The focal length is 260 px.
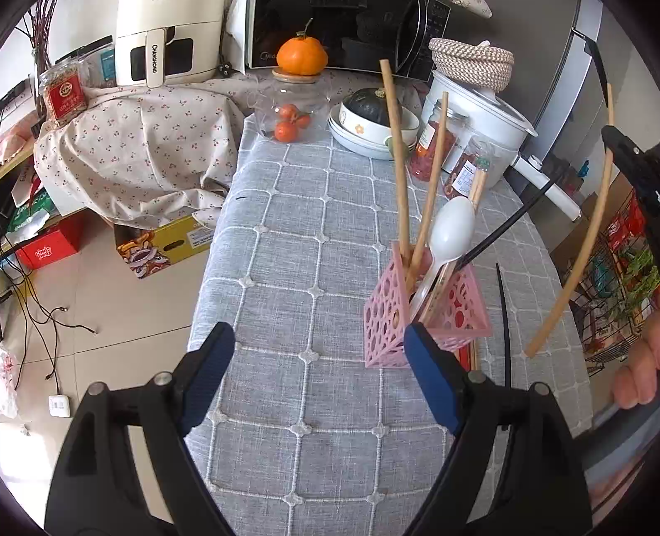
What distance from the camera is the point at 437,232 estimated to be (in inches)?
7.11

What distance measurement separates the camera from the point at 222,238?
28.9 cm

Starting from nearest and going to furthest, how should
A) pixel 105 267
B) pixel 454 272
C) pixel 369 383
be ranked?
pixel 454 272, pixel 369 383, pixel 105 267

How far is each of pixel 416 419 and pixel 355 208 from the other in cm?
27.3

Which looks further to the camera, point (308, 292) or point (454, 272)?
point (308, 292)

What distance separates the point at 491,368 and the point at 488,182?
36.9 centimetres

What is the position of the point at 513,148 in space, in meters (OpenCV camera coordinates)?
(0.352, -0.222, 0.352)

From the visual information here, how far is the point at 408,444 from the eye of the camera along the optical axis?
19.2 centimetres

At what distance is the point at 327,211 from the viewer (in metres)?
0.33

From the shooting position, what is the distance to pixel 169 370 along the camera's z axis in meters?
0.46

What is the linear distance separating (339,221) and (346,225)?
0.01 metres

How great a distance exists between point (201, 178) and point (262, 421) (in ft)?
1.70

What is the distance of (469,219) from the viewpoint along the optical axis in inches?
6.70

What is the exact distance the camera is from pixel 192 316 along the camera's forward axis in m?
0.53

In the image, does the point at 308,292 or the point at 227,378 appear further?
the point at 308,292

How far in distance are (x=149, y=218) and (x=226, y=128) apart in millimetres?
267

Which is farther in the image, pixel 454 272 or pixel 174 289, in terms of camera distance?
pixel 174 289

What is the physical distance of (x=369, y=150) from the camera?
1.311ft

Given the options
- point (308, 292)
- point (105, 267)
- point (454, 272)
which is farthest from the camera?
point (105, 267)

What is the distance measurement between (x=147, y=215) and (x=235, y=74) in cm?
36.7

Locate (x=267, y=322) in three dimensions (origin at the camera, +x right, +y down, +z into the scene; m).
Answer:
(-0.060, 0.054, 0.241)

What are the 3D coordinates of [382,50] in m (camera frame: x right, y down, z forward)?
(0.125, -0.480, 0.406)

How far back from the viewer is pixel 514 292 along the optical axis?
0.32 m
